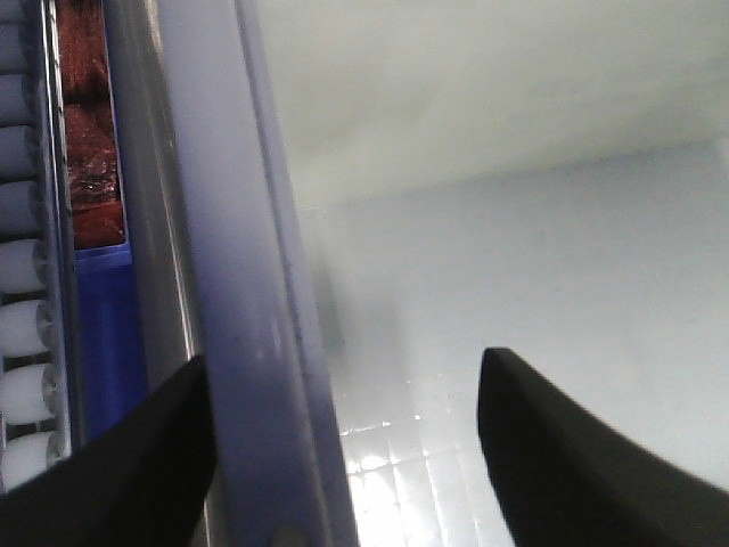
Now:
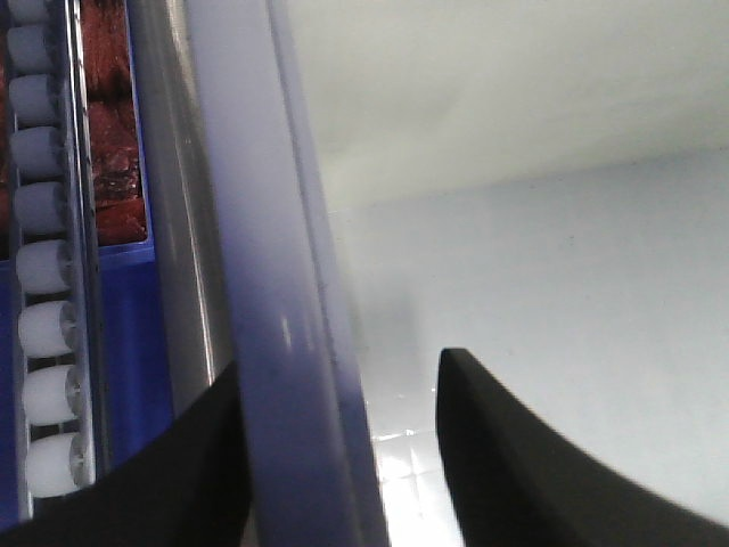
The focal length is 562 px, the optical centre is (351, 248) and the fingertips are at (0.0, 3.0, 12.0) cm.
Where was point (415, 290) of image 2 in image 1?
[392, 286]
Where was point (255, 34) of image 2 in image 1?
[223, 31]
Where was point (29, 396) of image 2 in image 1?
[5, 395]
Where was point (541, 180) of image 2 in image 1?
[512, 177]
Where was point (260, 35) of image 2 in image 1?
[227, 33]
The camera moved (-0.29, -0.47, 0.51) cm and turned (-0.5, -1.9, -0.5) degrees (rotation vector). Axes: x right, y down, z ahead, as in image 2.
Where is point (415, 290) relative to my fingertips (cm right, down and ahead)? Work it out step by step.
Same point in image 1: (392, 286)
Lens distortion: small
With the camera's turn undone = (392, 286) rotated by (0.5, 1.9, 0.5) degrees = (410, 282)
Parallax in y = 282 - 290 = -8 px, too small to triangulate
Depth ≈ 30.1 cm
Right of the camera = (x - centre x) × depth / focal length = (415 - 351) × 30.1 / 562 = 3.4 cm
Down from the camera = (y - centre y) × depth / focal length = (290 - 248) × 30.1 / 562 = 2.2 cm
From the fingertips = (right, down, depth) - fingertips = (3.4, 2.2, 30.1) - (0.0, 3.0, 12.0) = (3.4, -0.8, 18.1) cm
If I closed now, would that point be between the fingertips? no
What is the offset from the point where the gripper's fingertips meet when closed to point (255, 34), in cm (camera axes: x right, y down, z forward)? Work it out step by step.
Same point in image 1: (223, 31)
Lens distortion: small
With the camera's turn undone = (223, 31) rotated by (0.5, 1.9, 0.5) degrees = (244, 26)
Parallax in x = 244 - 255 = -11 px
Pixels from centre = 244 - 351 = -107 px
Depth = (focal length × move right - pixels from centre × move ahead) / parallax = (562 × (-0.29) - (-107) × 0.51) / (-11) = (-162.98 - (-54.57)) / (-11) = -108.41 / (-11) = 9.9 cm
Right of the camera = (x - centre x) × depth / focal length = (255 - 351) × 9.9 / 562 = -1.7 cm
Down from the camera = (y - centre y) × depth / focal length = (34 - 248) × 9.9 / 562 = -3.8 cm
From the fingertips = (right, down, depth) - fingertips = (-1.7, -3.8, 9.9) - (0.0, 3.0, 12.0) = (-1.7, -6.8, -2.1) cm
If I closed now, would that point be between the fingertips? no
